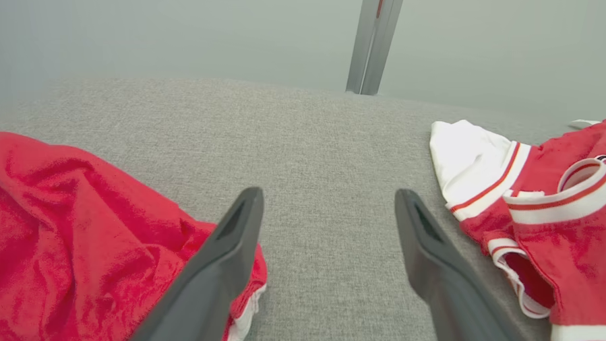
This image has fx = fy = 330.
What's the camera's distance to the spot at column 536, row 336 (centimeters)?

17.3 cm.

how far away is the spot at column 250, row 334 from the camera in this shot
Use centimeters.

16.4 cm.

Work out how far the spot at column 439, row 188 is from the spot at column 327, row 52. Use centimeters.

49.9 cm.

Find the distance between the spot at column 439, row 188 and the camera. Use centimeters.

26.7 cm.

